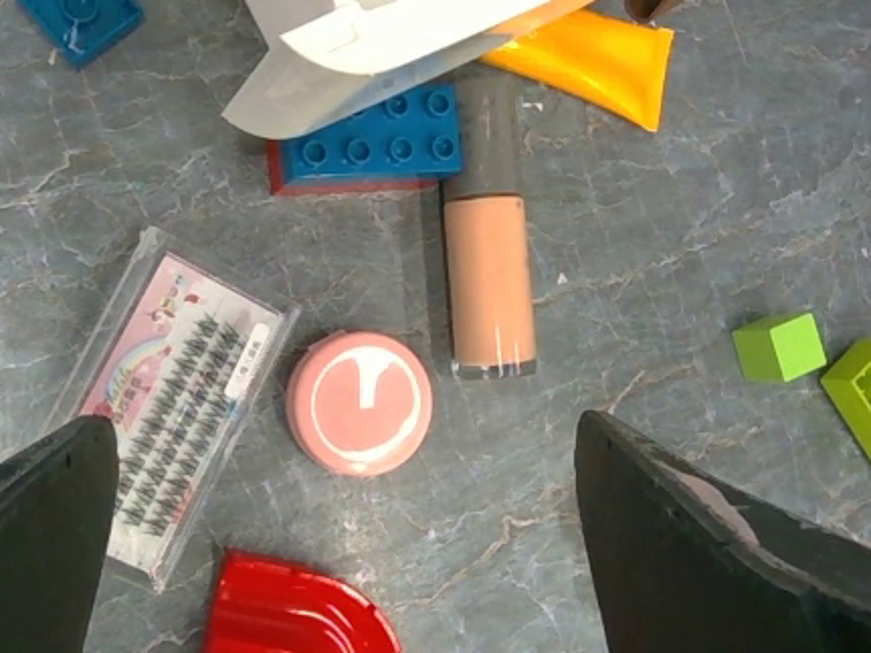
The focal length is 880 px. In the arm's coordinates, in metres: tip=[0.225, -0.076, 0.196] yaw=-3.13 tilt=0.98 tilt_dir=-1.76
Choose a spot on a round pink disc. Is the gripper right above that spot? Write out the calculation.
Round pink disc: pixel (358, 403)
Where the gripper would land: (208, 406)
Offset right in the picture: about 0.054 m
Offset up in the picture: about 0.001 m
Picture right, in the arm's axes = (cos(yaw), sin(yaw)) = (cos(-3.13), sin(-3.13)) = (-1.000, -0.012)
Picture up, in the arm's axes = (-sin(yaw), cos(yaw)) = (0.012, -1.000)
Move = offset right * picture right + offset up * picture up = 0.054 * (-1.000, -0.012) + 0.001 * (0.012, -1.000) = (-0.054, -0.002) m
New position = tip + move = (0.225, -0.076) + (-0.054, -0.002) = (0.171, -0.078) m
Length of the move = sqrt((-0.054)^2 + (-0.002)^2) = 0.054 m
Lined up (within 0.02 m)? 0.054 >= 0.02, so no
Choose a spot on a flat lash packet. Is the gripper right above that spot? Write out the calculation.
Flat lash packet: pixel (178, 403)
Where the gripper would land: (208, 406)
Offset right in the picture: about -0.011 m
Offset up in the picture: about 0.001 m
Picture right, in the arm's axes = (cos(yaw), sin(yaw)) = (cos(-3.13), sin(-3.13)) = (-1.000, -0.012)
Picture up, in the arm's axes = (-sin(yaw), cos(yaw)) = (0.012, -1.000)
Move = offset right * picture right + offset up * picture up = -0.011 * (-1.000, -0.012) + 0.001 * (0.012, -1.000) = (0.011, -0.001) m
New position = tip + move = (0.225, -0.076) + (0.011, -0.001) = (0.236, -0.077) m
Length of the move = sqrt(0.011^2 + (-0.001)^2) = 0.011 m
Lined up (within 0.02 m)? 0.011 < 0.02, so yes
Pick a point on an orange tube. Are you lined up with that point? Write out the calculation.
Orange tube: pixel (591, 57)
Where the gripper would land: (208, 406)
Offset right in the picture: about 0.156 m
Offset up in the picture: about 0.143 m
Picture right, in the arm's axes = (cos(yaw), sin(yaw)) = (cos(-3.13), sin(-3.13)) = (-1.000, -0.012)
Picture up, in the arm's axes = (-sin(yaw), cos(yaw)) = (0.012, -1.000)
Move = offset right * picture right + offset up * picture up = 0.156 * (-1.000, -0.012) + 0.143 * (0.012, -1.000) = (-0.154, -0.145) m
New position = tip + move = (0.225, -0.076) + (-0.154, -0.145) = (0.071, -0.221) m
Length of the move = sqrt((-0.154)^2 + (-0.145)^2) = 0.212 m
Lined up (within 0.02 m)? 0.212 >= 0.02, so no
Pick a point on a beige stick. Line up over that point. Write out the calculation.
Beige stick: pixel (488, 247)
Where the gripper would land: (208, 406)
Offset right in the picture: about 0.103 m
Offset up in the picture: about 0.060 m
Picture right, in the arm's axes = (cos(yaw), sin(yaw)) = (cos(-3.13), sin(-3.13)) = (-1.000, -0.012)
Picture up, in the arm's axes = (-sin(yaw), cos(yaw)) = (0.012, -1.000)
Move = offset right * picture right + offset up * picture up = 0.103 * (-1.000, -0.012) + 0.060 * (0.012, -1.000) = (-0.102, -0.061) m
New position = tip + move = (0.225, -0.076) + (-0.102, -0.061) = (0.123, -0.137) m
Length of the move = sqrt((-0.102)^2 + (-0.061)^2) = 0.119 m
Lined up already (within 0.02 m)? 0.119 >= 0.02, so no
